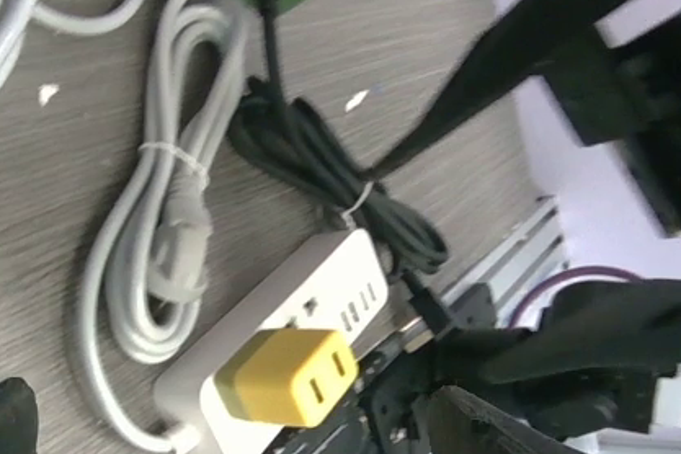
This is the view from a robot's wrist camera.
Reading the image from its top edge downward, does the yellow plug near <286, 378> come before the white power strip near <325, 291>?
No

If you cropped rows off the bottom of the photo one at a time, which of the white power strip near <325, 291> or the yellow plug near <286, 378> would disappear first?
The yellow plug

